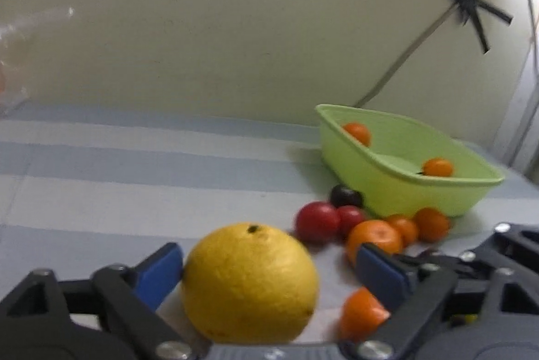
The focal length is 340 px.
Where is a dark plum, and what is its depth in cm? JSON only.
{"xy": [345, 196], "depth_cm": 27.2}
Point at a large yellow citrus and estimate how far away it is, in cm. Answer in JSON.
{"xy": [250, 283], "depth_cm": 12.6}
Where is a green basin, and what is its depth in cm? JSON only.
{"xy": [468, 196], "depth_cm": 29.3}
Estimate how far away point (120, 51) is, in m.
0.366
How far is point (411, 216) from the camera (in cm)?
28.4
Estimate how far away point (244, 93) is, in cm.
44.8
